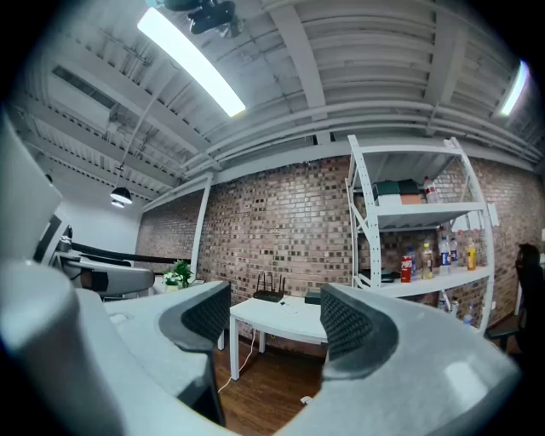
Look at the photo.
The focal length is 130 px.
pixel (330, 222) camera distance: 4.1ft.
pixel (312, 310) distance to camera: 2.8ft.
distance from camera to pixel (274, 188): 5.5ft.
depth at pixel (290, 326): 2.1ft.
